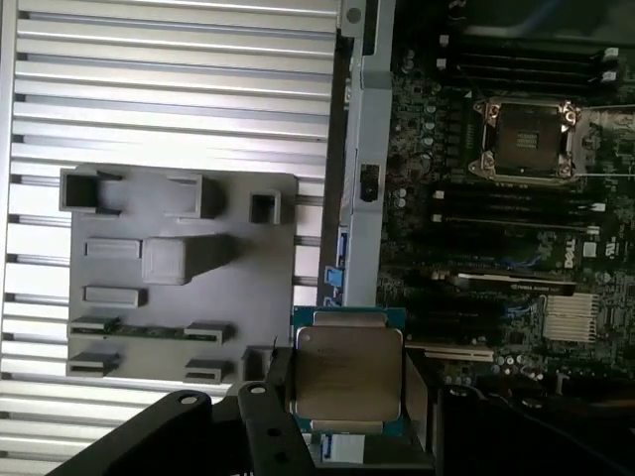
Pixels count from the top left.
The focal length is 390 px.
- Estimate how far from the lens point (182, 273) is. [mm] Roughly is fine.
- Approximately 241mm.
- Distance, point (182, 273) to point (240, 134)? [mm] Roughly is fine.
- Approximately 186mm.
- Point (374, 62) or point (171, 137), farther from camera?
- Point (171, 137).
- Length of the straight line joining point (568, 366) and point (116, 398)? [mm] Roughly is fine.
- Approximately 444mm.
